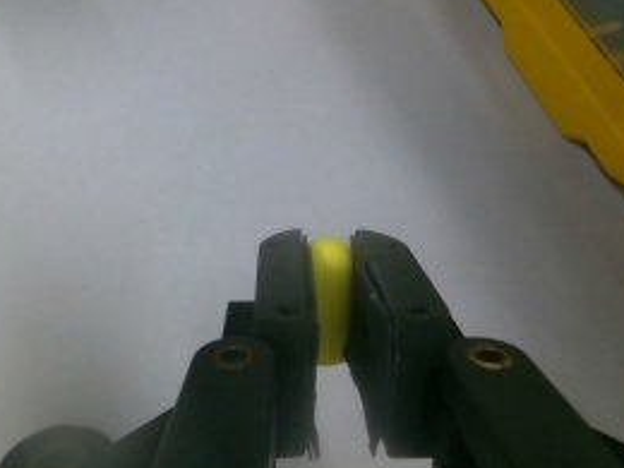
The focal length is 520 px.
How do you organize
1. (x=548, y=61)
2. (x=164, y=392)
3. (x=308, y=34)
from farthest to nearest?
(x=308, y=34), (x=548, y=61), (x=164, y=392)

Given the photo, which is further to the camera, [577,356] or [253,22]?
[253,22]

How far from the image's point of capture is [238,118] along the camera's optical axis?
0.211 metres

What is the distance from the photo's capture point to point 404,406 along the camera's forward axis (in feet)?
0.233

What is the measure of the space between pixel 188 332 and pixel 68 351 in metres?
0.040

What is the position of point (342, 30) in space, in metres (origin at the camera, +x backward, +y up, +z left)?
(-0.235, 0.091, -0.013)

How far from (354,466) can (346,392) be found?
0.022 m

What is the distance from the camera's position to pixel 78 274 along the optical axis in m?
0.178

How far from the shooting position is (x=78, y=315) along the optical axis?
172mm

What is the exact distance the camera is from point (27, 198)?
0.627 ft

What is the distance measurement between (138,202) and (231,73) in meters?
0.071

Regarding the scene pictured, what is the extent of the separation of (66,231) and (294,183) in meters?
0.086

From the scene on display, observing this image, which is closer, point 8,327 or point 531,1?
point 8,327

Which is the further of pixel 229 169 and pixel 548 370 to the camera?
pixel 229 169

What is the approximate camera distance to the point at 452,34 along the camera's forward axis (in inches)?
9.24

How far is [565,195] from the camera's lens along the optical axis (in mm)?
199

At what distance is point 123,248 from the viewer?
18.4cm

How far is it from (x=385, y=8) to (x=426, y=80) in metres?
0.045

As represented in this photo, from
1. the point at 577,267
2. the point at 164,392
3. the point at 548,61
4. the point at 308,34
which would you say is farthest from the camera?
the point at 308,34

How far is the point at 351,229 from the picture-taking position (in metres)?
0.190

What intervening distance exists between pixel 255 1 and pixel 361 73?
6.4 cm

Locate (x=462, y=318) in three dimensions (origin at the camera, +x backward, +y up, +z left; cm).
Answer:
(-17.6, -2.8, -5.0)

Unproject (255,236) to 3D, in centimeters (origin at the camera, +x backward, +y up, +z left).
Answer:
(-18.8, -0.1, 2.1)
